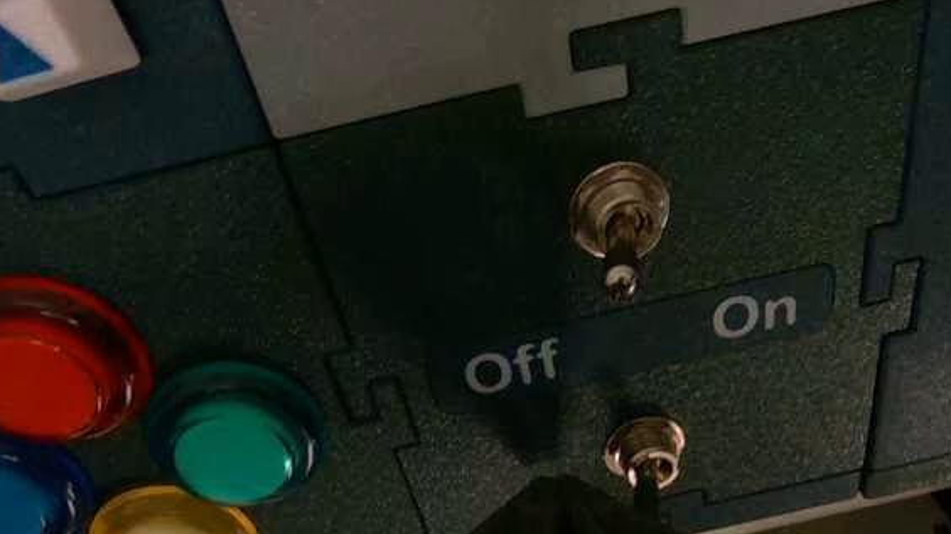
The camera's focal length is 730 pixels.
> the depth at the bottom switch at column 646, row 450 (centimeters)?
Around 14.7 centimeters.
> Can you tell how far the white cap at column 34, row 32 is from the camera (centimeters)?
Depth: 8.7 centimeters.
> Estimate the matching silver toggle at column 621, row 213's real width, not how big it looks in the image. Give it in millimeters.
It measures about 16 millimeters.
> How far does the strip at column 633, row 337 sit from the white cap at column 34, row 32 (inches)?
~4.0 inches
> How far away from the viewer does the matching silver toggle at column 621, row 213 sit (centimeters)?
About 11.7 centimeters from the camera.
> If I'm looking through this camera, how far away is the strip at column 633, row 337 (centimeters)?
Around 13.8 centimeters.
